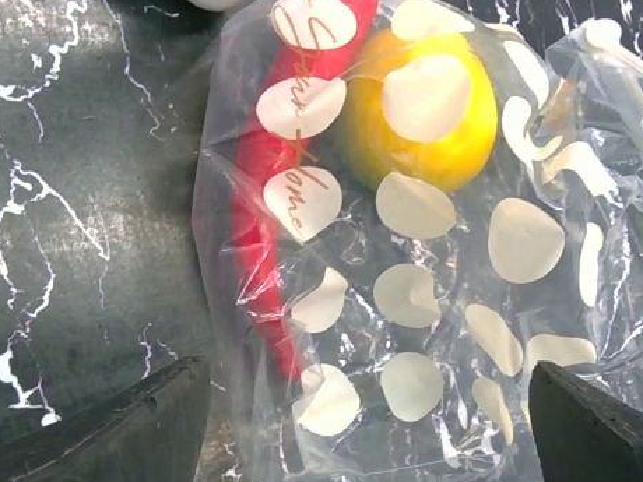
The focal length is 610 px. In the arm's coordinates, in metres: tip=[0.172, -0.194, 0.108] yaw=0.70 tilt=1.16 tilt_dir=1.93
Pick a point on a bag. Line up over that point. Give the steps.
Bag: pixel (446, 239)
Going straight down, the gripper lands at: (208, 383)
Offset right in the picture ≈ 0.055 m
Offset up in the picture ≈ 0.049 m
Picture right, in the arm's axes = (cos(yaw), sin(yaw)) = (cos(0.70), sin(0.70)) = (0.765, 0.644)
Picture up, in the arm's axes = (-sin(yaw), cos(yaw)) = (-0.644, 0.765)
Move = offset right × picture right + offset up × picture up = 0.055 × (0.765, 0.644) + 0.049 × (-0.644, 0.765) = (0.011, 0.073) m
Goal = tip + move = (0.172, -0.194) + (0.011, 0.073) = (0.183, -0.121) m
Length of the move = √(0.011² + 0.073²) = 0.074 m
Already lined up (within 0.02 m)? 0.074 ≥ 0.02, so no
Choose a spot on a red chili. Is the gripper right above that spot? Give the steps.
Red chili: pixel (270, 155)
Going straight down, the gripper lands at: (208, 383)
Offset right in the picture ≈ -0.006 m, after correcting for the viewing angle (in raw pixels, the point is right of the landing spot)
Offset up in the picture ≈ 0.070 m
Picture right, in the arm's axes = (cos(yaw), sin(yaw)) = (cos(0.70), sin(0.70)) = (0.765, 0.644)
Picture up, in the arm's axes = (-sin(yaw), cos(yaw)) = (-0.644, 0.765)
Move = offset right × picture right + offset up × picture up = -0.006 × (0.765, 0.644) + 0.070 × (-0.644, 0.765) = (-0.050, 0.050) m
Goal = tip + move = (0.172, -0.194) + (-0.050, 0.050) = (0.122, -0.144) m
Length of the move = √((-0.050)² + 0.050²) = 0.071 m
Lined up (within 0.02 m)? 0.071 ≥ 0.02, so no
